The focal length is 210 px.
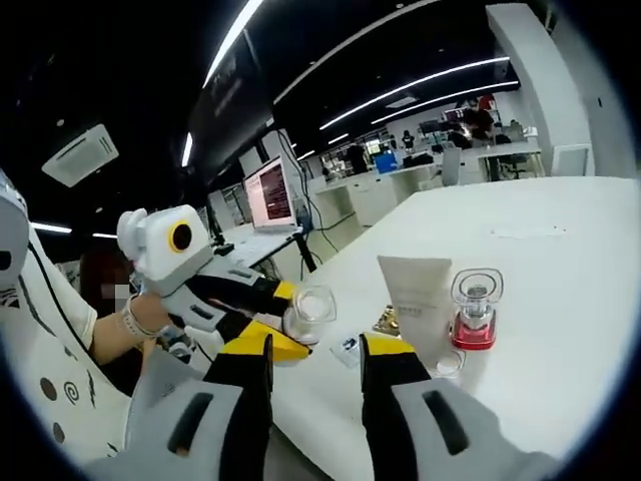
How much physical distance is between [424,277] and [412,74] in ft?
16.303

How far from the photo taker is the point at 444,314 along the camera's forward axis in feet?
0.425

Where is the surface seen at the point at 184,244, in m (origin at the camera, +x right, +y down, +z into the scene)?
(-0.118, 0.003, 0.163)

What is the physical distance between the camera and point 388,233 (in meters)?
0.710

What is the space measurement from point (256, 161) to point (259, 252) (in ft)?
13.624

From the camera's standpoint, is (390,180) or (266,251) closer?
(266,251)

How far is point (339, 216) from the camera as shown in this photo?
12.629ft

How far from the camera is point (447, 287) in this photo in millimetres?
123

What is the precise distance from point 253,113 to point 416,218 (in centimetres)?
64.7

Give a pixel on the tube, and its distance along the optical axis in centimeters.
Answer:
(417,290), 14.2 centimeters

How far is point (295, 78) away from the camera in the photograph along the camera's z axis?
8.759ft

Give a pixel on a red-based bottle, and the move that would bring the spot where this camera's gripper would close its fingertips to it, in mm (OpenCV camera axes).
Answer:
[473, 311], offset (94, -8, -18)

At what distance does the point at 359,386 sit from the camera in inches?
9.31

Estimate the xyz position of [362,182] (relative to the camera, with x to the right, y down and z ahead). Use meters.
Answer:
(0.627, -0.818, 2.863)

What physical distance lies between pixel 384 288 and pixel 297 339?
0.341 metres

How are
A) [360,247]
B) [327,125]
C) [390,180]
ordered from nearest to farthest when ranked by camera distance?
1. [360,247]
2. [390,180]
3. [327,125]

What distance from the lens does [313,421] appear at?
0.664ft

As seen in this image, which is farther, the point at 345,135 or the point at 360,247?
the point at 345,135

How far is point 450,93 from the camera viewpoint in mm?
3262
